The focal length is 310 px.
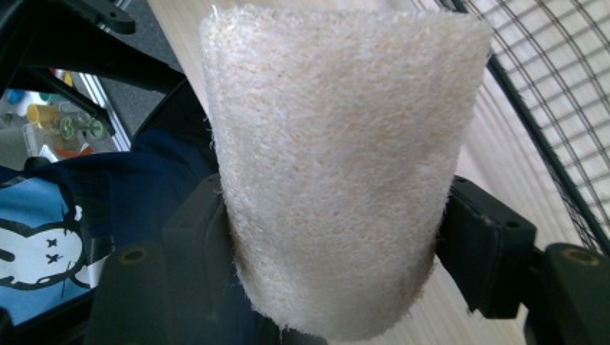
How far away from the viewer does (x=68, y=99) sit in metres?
1.218

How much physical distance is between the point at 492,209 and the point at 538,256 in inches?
0.53

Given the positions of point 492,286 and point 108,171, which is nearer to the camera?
point 492,286

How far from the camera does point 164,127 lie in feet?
1.681

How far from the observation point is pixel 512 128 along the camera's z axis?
19.4cm

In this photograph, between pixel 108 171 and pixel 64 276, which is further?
pixel 108 171

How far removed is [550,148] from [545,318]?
165mm

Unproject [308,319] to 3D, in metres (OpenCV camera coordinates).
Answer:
(0.001, 0.038, 0.080)

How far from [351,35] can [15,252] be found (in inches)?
17.39

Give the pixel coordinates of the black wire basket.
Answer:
(545, 86)

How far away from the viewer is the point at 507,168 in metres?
0.197

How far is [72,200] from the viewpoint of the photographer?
368 millimetres

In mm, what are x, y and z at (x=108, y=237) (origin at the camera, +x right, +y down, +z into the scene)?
(-224, 75, 355)

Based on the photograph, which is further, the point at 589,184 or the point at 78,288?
the point at 78,288

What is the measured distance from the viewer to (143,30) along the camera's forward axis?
1173mm

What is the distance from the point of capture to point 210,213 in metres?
0.076

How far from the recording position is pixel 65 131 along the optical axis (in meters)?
1.312
